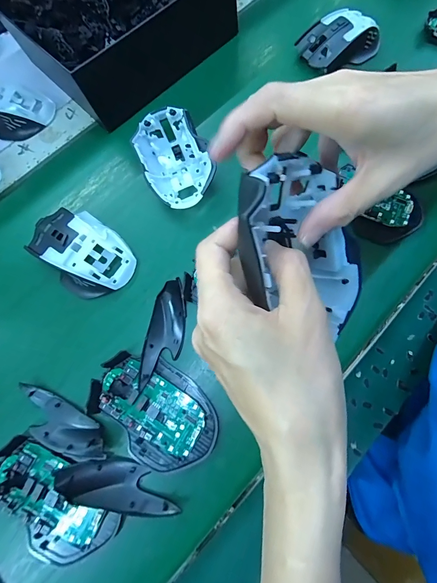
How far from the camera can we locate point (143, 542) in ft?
0.957

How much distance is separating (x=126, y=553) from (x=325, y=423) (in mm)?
240

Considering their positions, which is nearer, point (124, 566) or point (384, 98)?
point (384, 98)

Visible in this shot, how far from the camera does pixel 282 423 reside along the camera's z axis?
0.474ft

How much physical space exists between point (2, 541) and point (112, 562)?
0.095 m

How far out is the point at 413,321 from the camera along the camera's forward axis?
299 millimetres

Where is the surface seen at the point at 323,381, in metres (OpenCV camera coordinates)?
(0.047, 0.037, 0.142)

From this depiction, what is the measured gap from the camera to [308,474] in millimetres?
141

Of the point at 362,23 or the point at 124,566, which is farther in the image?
the point at 362,23

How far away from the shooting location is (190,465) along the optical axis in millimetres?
295

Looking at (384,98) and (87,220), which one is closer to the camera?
(384,98)

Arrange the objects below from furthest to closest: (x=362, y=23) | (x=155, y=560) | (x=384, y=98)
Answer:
1. (x=362, y=23)
2. (x=155, y=560)
3. (x=384, y=98)

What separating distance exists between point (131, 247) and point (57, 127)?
0.195 m

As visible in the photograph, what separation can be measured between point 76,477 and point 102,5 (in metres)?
0.523

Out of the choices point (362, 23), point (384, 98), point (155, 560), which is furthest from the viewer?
point (362, 23)

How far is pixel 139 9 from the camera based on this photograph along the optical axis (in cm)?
36.9

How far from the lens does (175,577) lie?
0.950 feet

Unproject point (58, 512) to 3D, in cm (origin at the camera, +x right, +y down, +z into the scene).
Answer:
(-12.7, 17.2, 29.6)

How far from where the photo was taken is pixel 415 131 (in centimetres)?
13.6

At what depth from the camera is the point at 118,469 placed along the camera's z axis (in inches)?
11.76

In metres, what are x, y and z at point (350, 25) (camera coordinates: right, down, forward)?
(0.159, -0.319, 0.323)

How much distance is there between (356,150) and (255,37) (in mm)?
375
